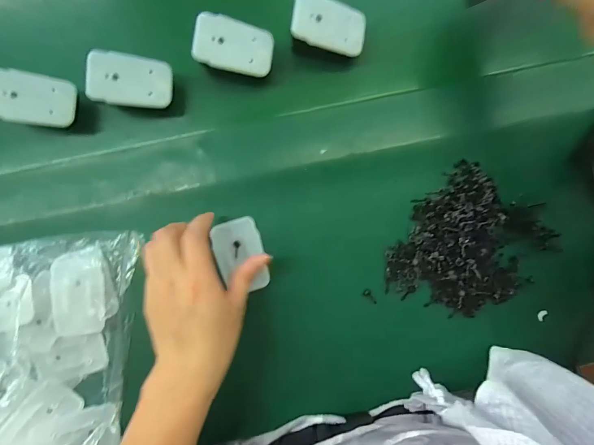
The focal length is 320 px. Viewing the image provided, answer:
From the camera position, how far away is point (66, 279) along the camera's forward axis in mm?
288

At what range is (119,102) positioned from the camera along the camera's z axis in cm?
28.2

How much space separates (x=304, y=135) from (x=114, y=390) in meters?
0.355

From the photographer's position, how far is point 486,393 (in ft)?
0.748

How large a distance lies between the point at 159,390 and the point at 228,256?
0.122 metres

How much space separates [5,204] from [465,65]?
20.14 inches

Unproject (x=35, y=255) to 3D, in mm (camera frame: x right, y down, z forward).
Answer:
(-239, 30, 293)

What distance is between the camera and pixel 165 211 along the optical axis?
309mm

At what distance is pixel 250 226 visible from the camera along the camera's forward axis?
0.306 meters

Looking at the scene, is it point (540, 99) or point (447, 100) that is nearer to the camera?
point (540, 99)

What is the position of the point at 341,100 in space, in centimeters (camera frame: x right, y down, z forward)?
(6.1, -16.6, 43.4)

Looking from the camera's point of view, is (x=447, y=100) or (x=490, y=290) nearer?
(x=490, y=290)

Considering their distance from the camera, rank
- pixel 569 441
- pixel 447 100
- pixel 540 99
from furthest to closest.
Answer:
pixel 447 100 → pixel 540 99 → pixel 569 441

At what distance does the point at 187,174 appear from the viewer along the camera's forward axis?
12.22 inches

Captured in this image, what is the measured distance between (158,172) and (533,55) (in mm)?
411

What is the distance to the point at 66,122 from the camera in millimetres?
290

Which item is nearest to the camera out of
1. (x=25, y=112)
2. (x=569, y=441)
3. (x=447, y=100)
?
(x=569, y=441)

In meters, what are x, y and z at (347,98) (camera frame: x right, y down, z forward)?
(0.068, -0.169, 0.434)

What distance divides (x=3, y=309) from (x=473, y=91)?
1.785ft

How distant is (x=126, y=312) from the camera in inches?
11.95

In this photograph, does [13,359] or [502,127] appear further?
[502,127]

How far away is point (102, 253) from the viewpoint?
0.982 feet

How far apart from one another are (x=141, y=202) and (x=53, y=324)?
0.440 ft
